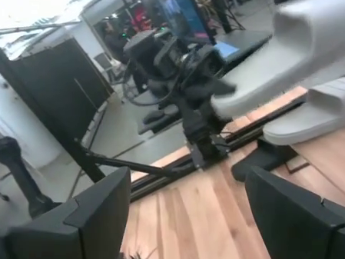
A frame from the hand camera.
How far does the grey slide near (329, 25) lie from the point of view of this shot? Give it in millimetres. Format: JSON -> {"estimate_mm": 292}
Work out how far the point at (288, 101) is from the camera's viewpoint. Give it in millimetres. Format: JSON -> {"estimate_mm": 894}
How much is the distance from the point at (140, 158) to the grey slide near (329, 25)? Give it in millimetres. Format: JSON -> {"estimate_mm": 2810}
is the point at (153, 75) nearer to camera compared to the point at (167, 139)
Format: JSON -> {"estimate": true}
